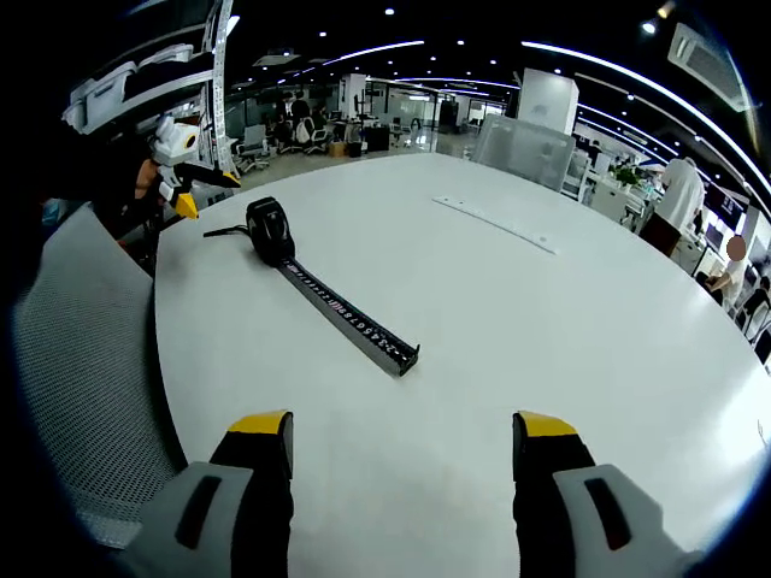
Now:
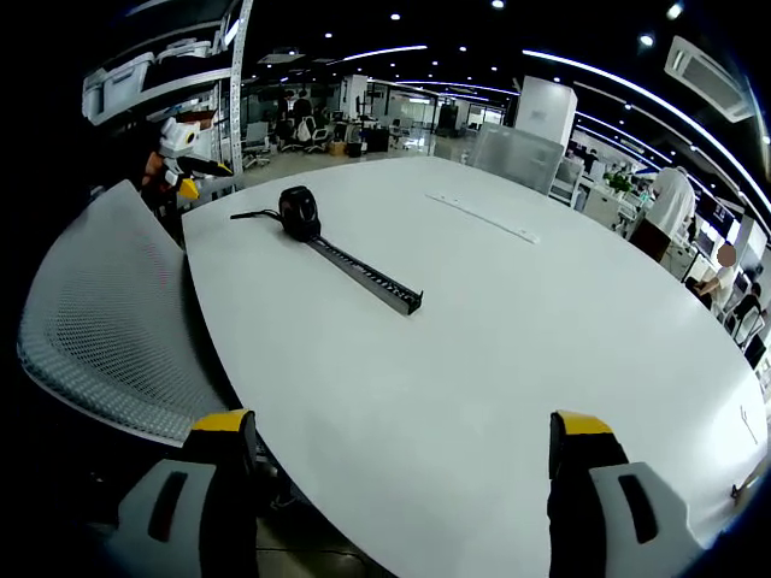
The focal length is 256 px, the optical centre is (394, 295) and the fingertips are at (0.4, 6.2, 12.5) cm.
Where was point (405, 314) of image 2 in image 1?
[395, 375]
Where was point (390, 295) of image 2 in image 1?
[376, 348]
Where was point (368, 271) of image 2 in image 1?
[348, 311]
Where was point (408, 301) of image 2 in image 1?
[399, 360]
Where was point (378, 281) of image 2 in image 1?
[361, 326]
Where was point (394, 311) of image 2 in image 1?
[381, 370]
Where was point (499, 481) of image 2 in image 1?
out of view
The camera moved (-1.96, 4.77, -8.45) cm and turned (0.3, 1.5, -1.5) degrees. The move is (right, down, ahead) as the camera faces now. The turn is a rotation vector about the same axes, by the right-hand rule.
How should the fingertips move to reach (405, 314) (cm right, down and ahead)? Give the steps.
Same point in image 1: (395, 375)
Lens distortion: small
With the camera's turn undone = (395, 375) rotated by (-0.3, -1.5, 1.5) degrees = (386, 376)
Shift in y = 376 - 314 = 62 px
Pixels from centre = 376 - 295 = 81 px
Depth = (focal length * move down - pixels from centre * move ahead) / shift = (256 * 4.77 - 81 * (-8.45)) / 62 = (1221.12 - (-684.45)) / 62 = 1905.57 / 62 = 30.7 cm
Right of the camera = (x - centre x) * depth / focal length = (405 - 394) * 30.7 / 256 = 1.3 cm
Down from the camera = (y - centre y) * depth / focal length = (314 - 295) * 30.7 / 256 = 2.3 cm
From the fingertips = (right, down, depth) - fingertips = (1.3, 2.3, 30.7) - (0.4, 6.2, 12.5) = (0.9, -3.9, 18.2) cm
Between the fingers? no
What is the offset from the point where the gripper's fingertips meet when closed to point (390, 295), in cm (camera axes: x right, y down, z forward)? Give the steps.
Same point in image 1: (376, 348)
Lens distortion: small
With the camera's turn undone = (376, 348) rotated by (-0.3, -1.5, 1.5) degrees = (368, 349)
Shift in y = 349 - 295 = 54 px
Pixels from centre = 349 - 295 = 54 px
Depth = (focal length * move down - pixels from centre * move ahead) / shift = (256 * 4.77 - 54 * (-8.45)) / 54 = (1221.12 - (-456.3)) / 54 = 1677.42 / 54 = 31.1 cm
Right of the camera = (x - centre x) * depth / focal length = (390 - 394) * 31.1 / 256 = -0.5 cm
Down from the camera = (y - centre y) * depth / focal length = (295 - 295) * 31.1 / 256 = 0.0 cm
From the fingertips = (right, down, depth) - fingertips = (-0.5, 0.0, 31.1) - (0.4, 6.2, 12.5) = (-0.9, -6.2, 18.6) cm
Between the fingers? no
